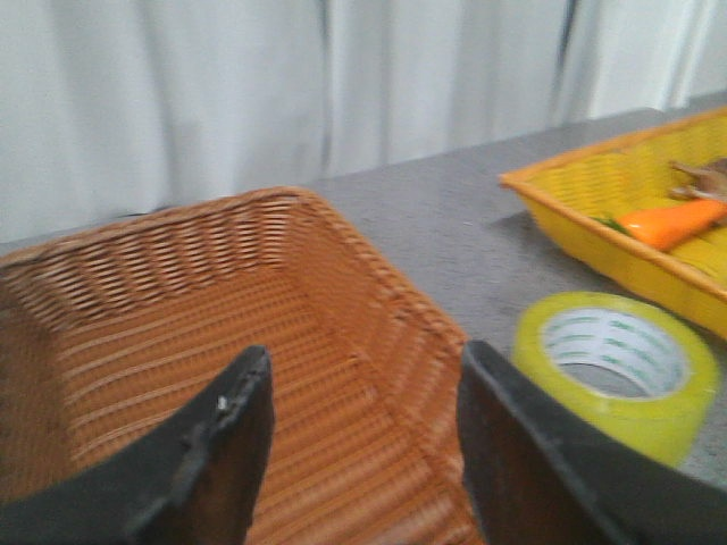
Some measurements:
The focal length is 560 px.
Query: To center the gripper on the brown basket at x=125, y=315, go left or right?
Result: left
Query: Where's the tape at x=611, y=357 relative to the claw, left or right?
Result: right
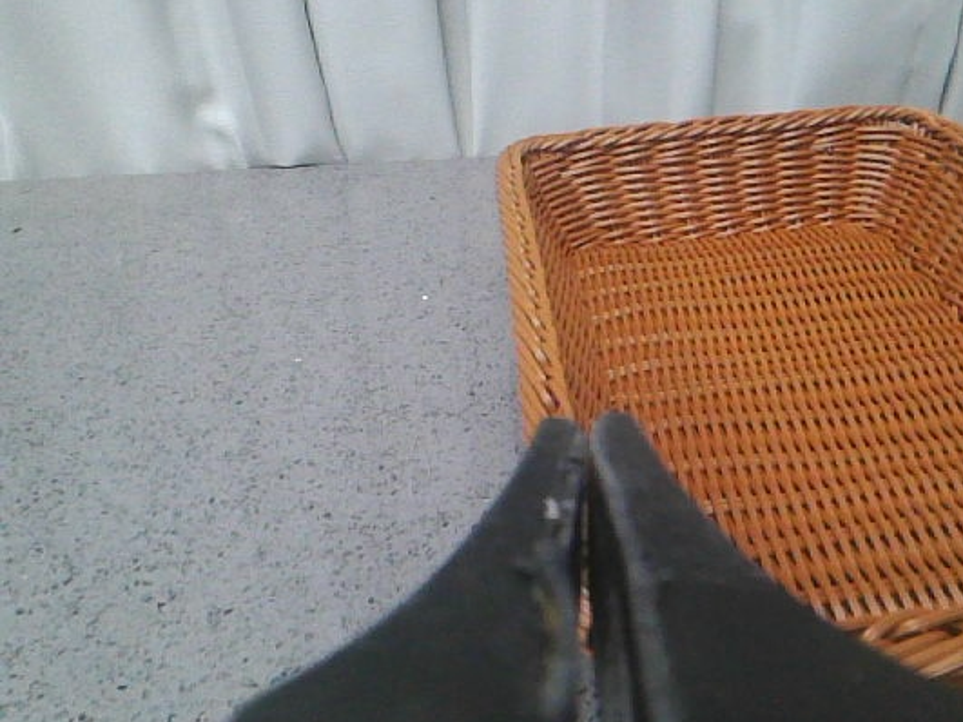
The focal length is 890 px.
Query: To center the gripper on the brown basket at x=884, y=351, go left or right?
Result: right
